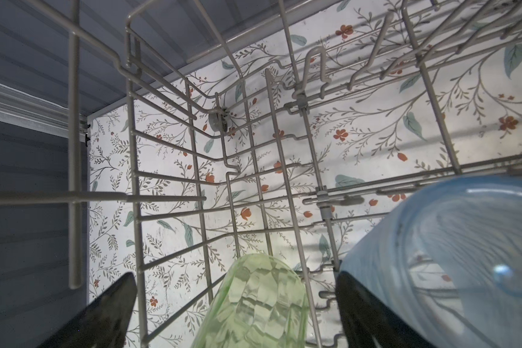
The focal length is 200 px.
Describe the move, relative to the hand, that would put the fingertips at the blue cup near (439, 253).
Approximately 6.8 centimetres to the right, 3.4 centimetres up and 1.4 centimetres back.
